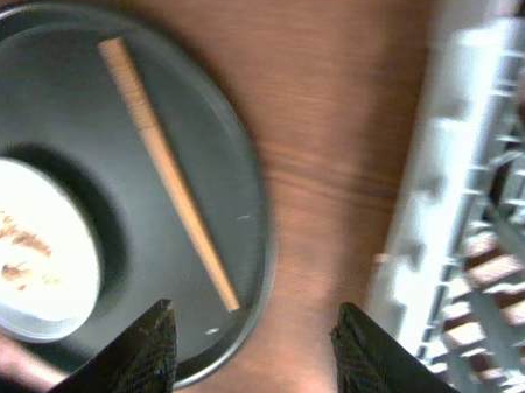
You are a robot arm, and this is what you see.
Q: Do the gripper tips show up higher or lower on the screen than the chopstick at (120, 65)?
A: lower
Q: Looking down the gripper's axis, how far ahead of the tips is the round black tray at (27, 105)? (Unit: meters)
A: 0.260
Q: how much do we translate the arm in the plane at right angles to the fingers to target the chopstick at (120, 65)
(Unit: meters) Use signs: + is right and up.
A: (-0.105, 0.031)
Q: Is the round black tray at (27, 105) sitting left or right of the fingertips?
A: left
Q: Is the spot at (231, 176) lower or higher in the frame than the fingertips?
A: higher
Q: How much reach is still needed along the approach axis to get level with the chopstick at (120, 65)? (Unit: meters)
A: 0.234
